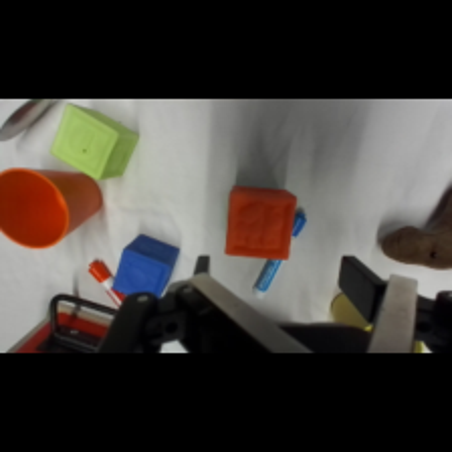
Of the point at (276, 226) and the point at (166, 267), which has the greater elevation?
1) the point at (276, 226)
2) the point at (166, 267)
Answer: 1)
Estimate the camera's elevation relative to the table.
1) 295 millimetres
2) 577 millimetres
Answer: 1)
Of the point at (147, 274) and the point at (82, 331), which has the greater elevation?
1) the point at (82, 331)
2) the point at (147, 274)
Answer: 2)
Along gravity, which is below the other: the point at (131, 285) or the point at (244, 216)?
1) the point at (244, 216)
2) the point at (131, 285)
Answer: 2)
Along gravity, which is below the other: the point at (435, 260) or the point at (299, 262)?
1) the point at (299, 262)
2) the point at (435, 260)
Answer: 1)
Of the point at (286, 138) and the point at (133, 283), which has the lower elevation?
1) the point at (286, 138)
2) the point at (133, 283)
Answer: 1)
